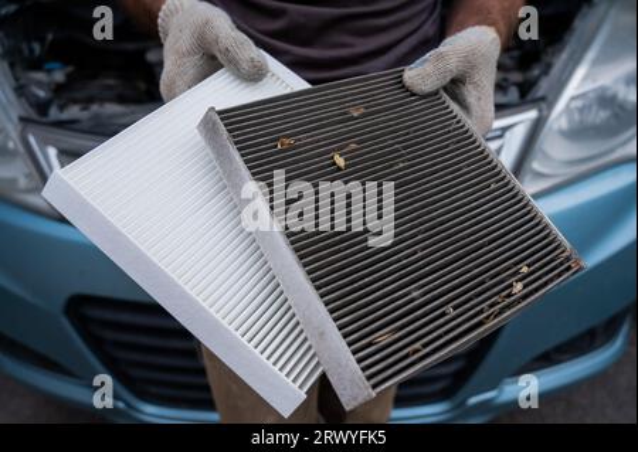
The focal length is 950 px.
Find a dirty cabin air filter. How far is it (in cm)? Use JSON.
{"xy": [431, 240], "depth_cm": 76.3}
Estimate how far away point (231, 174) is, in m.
0.75
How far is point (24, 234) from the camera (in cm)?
92.3
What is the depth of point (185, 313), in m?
0.72
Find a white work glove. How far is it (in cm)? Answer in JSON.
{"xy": [461, 72], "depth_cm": 88.6}
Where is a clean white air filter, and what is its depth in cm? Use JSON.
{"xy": [192, 235], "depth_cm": 74.4}
